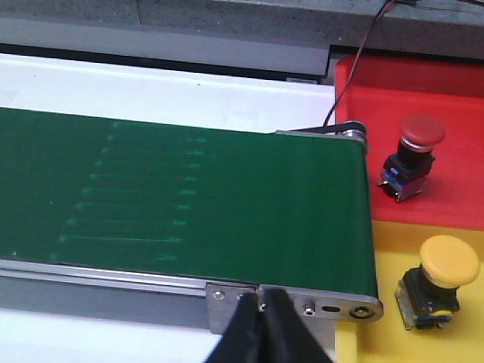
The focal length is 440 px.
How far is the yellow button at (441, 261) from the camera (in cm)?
27.3
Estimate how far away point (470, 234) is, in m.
0.36
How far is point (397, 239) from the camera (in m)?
0.37
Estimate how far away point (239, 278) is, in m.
0.28
